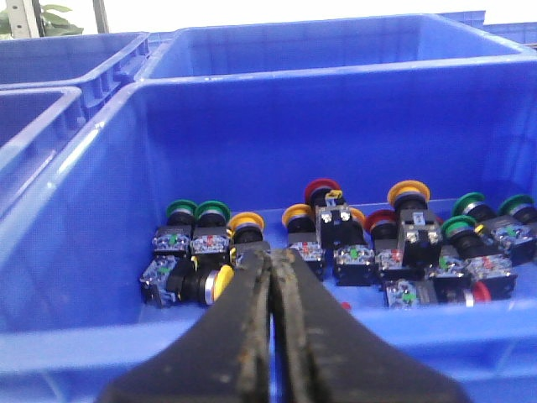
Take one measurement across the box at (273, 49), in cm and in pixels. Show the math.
True size ~ 42.8 cm
Edge pixels: (151, 57), (492, 37)
Size in pixels = sqrt((492 - 151)**2 + (57 - 37)**2) = 342 px
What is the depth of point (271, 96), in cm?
41.5
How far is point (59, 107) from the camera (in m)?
0.365
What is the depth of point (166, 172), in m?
0.440
